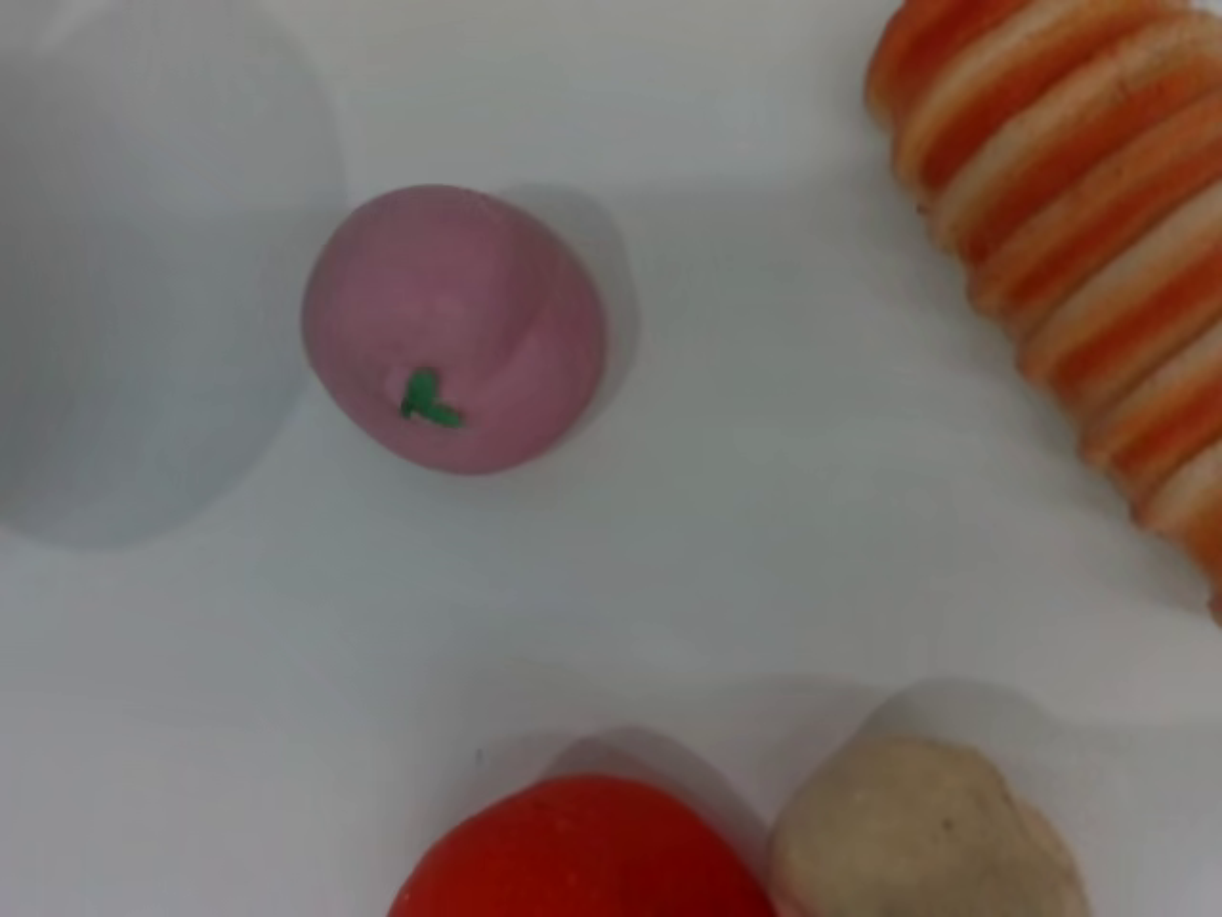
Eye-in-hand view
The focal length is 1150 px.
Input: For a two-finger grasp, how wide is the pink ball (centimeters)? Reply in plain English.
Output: 6.4 cm
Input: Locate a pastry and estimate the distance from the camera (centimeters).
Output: (930, 837), 19.5 cm
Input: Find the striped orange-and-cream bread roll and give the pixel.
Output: (1070, 213)
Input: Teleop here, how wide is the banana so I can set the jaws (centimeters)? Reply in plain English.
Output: I don't see a banana.
